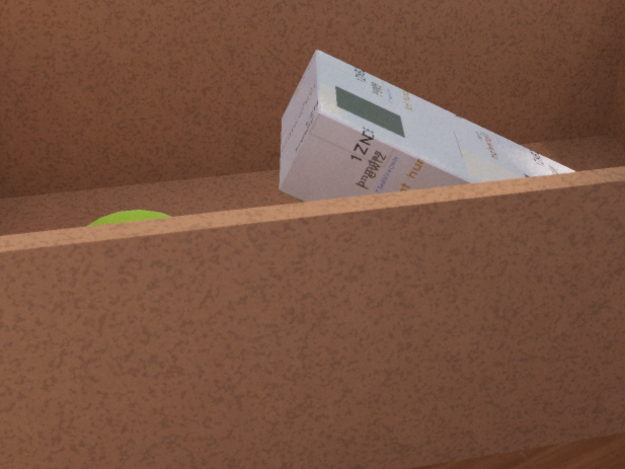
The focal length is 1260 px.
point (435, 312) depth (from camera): 45.9 cm
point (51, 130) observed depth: 65.5 cm
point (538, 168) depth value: 56.4 cm
